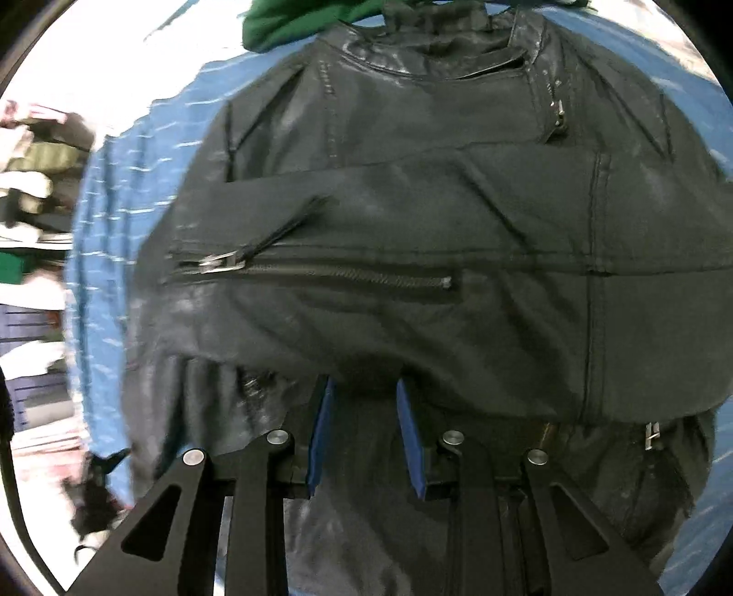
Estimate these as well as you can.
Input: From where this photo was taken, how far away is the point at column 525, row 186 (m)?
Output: 0.118 metres
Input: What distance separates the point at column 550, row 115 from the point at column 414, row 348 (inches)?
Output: 6.3 inches
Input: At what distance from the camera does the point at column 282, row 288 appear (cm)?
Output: 15.3 centimetres
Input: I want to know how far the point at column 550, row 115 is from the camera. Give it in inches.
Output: 4.3 inches
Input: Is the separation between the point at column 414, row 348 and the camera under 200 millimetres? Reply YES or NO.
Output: YES
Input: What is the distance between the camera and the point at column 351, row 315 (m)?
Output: 0.141 metres
